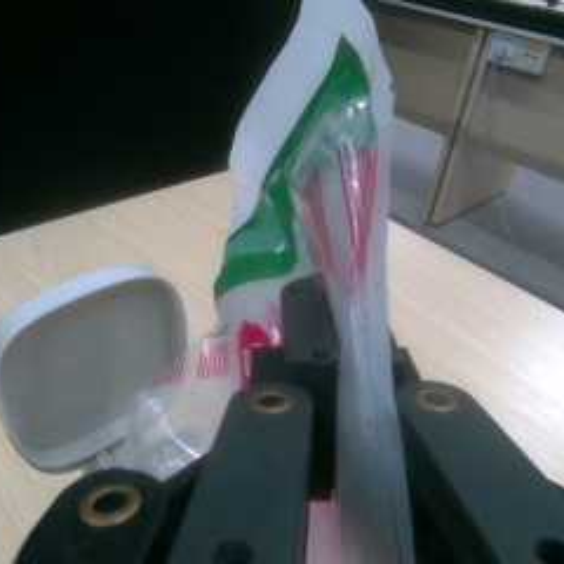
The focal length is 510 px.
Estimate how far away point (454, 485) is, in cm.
5.5
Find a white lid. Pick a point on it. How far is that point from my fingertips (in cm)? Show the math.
Where the fingertips would meet: at (314, 311), depth ≈ 11.2 cm
White lid: at (83, 346), depth ≈ 18.2 cm
Forward = object depth − fingertip depth = 18.2 − 11.2 = 7.0 cm
Right of the fingertips ≈ -7.7 cm
Down from the fingertips ≈ 1.7 cm
Distance = √(forward² + right² + down²) = √(7.0² + (-7.7)² + 1.7²) = 10.5 cm
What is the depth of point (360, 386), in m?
0.08
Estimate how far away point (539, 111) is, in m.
1.44
